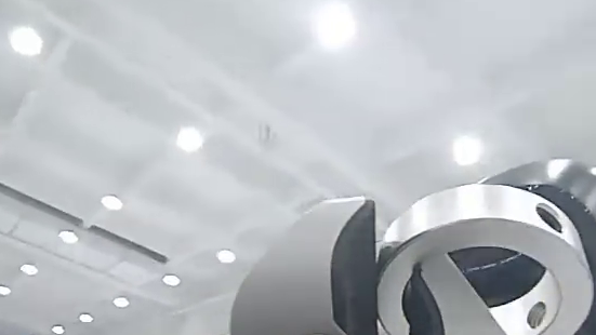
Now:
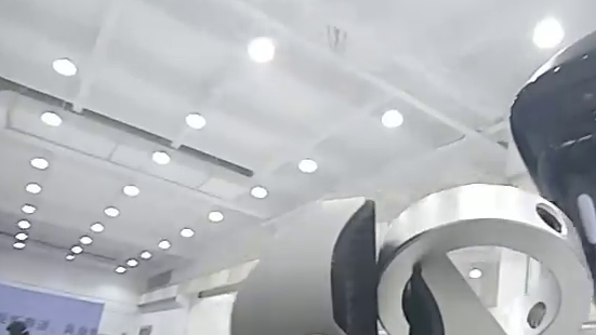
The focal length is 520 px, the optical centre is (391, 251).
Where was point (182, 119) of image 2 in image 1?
[97, 199]
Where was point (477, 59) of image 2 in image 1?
[400, 168]
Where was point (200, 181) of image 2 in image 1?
[109, 264]
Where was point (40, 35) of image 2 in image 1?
out of view
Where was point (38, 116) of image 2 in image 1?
out of view
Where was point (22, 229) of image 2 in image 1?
out of view
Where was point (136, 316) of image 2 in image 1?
out of view
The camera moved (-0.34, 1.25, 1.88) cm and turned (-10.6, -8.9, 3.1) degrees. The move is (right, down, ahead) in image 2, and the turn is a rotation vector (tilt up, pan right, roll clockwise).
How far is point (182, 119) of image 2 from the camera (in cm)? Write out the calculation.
Same point in image 1: (97, 199)
Lens distortion: too large to triangulate
Depth ≈ 691.6 cm
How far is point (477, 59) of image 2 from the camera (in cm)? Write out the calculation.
Same point in image 1: (400, 168)
Lens distortion: small
Corrected for the turn = (400, 168) rotated by (10.6, 8.9, -3.1) degrees = (477, 60)
Disparity in y = 60 − 59 = 1 px, too small to triangulate
Depth ≈ 545.1 cm
